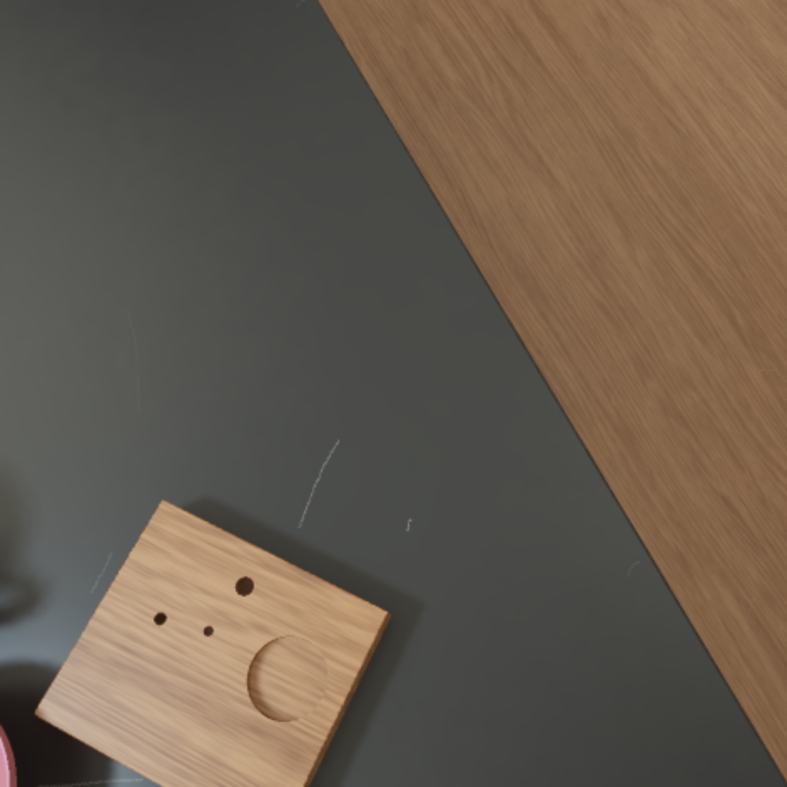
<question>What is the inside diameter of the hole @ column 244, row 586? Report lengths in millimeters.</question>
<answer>about 9 mm</answer>
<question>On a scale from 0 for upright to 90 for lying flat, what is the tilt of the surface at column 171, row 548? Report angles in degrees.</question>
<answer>about 90°</answer>
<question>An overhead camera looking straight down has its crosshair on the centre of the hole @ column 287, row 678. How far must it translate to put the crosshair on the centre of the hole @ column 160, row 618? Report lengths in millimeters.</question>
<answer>about 63 mm</answer>
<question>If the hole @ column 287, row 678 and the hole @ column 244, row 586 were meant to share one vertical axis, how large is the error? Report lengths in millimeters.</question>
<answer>about 44 mm</answer>
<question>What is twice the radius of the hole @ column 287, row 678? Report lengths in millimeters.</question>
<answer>about 35 mm</answer>
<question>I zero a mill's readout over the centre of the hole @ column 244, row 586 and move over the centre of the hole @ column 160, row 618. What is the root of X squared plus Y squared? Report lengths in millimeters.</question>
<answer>about 39 mm</answer>
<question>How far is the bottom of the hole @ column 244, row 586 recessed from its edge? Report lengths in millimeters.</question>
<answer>about 10 mm</answer>
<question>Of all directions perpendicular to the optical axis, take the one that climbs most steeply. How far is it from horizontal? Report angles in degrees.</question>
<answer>about 20°</answer>
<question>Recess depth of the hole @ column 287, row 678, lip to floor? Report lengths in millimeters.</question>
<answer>about 5 mm</answer>
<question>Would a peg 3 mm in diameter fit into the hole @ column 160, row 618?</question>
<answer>yes</answer>
